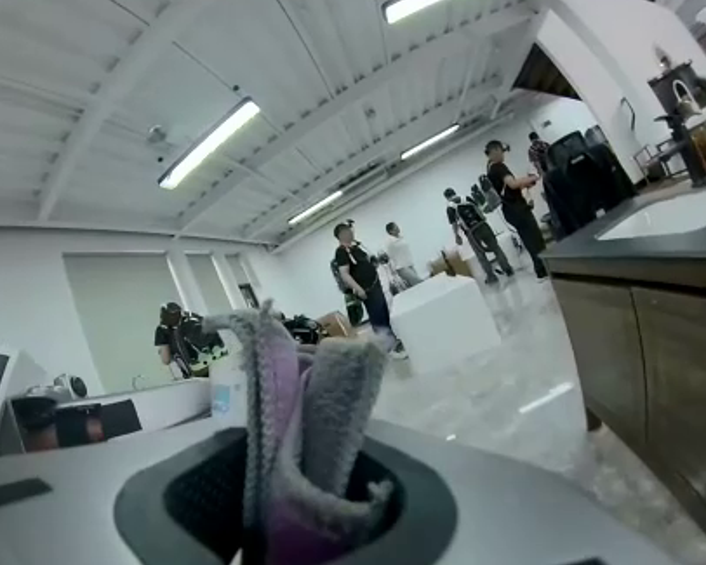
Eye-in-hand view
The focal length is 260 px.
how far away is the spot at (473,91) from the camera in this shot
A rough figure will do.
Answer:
~12 ft
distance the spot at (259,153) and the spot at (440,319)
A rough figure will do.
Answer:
~9 ft
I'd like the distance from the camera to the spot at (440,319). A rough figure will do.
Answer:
~7 ft
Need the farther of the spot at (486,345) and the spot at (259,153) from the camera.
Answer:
the spot at (259,153)
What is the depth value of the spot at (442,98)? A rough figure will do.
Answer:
~12 ft
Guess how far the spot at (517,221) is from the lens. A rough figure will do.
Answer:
~9 ft
